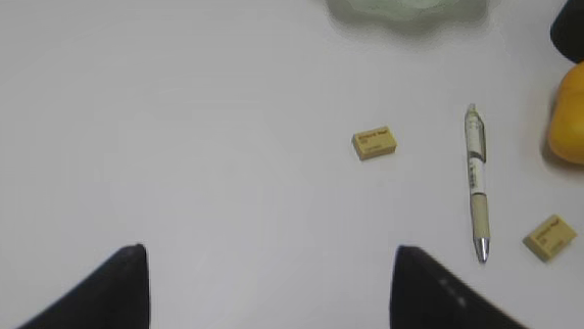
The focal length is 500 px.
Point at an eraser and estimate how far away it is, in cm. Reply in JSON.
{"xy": [553, 234], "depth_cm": 37.9}
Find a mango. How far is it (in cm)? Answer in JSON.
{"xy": [567, 127], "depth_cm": 40.3}
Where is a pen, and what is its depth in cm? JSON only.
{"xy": [476, 139], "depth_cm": 43.0}
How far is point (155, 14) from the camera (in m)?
0.530
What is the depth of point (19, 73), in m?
0.483
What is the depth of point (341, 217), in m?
0.398
